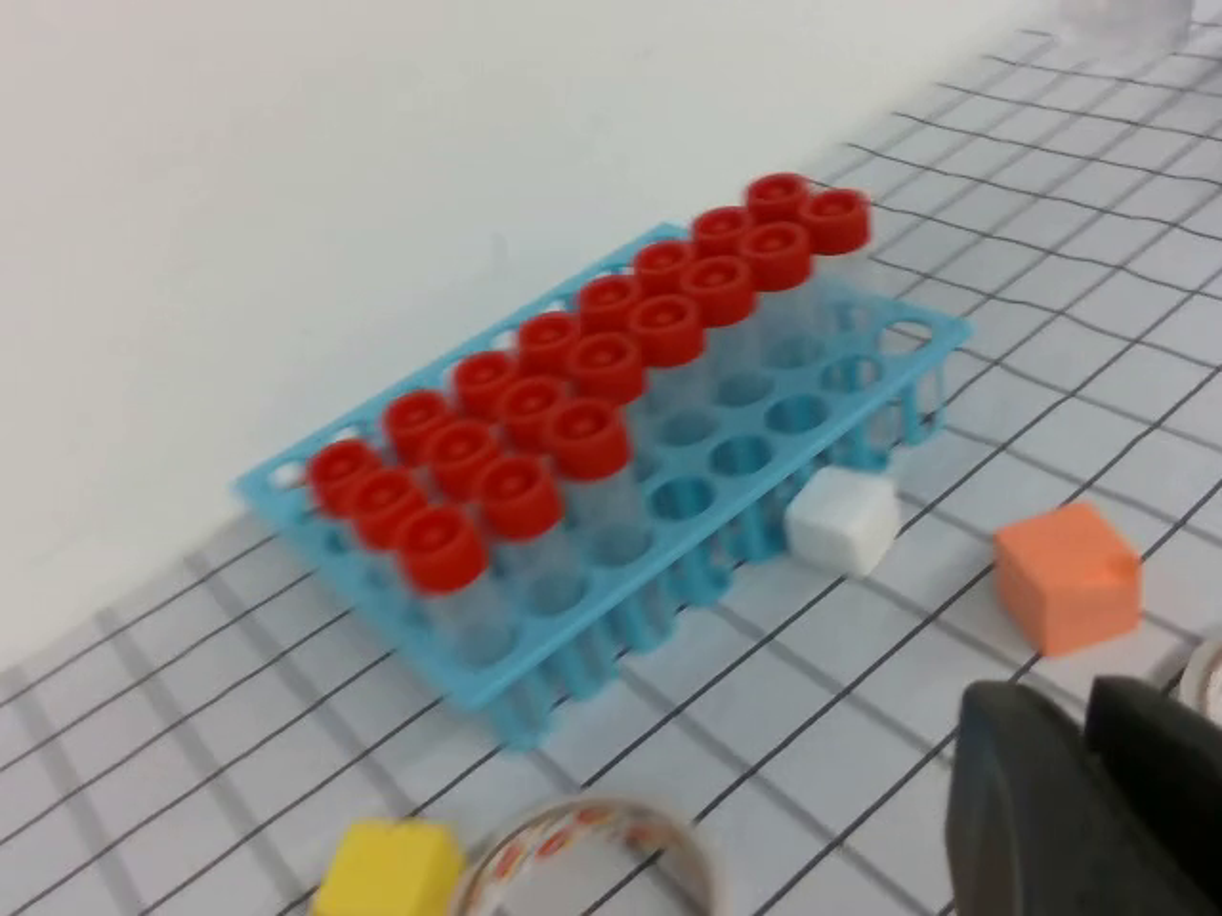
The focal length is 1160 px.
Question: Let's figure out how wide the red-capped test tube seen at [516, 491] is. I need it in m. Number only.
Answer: 0.025

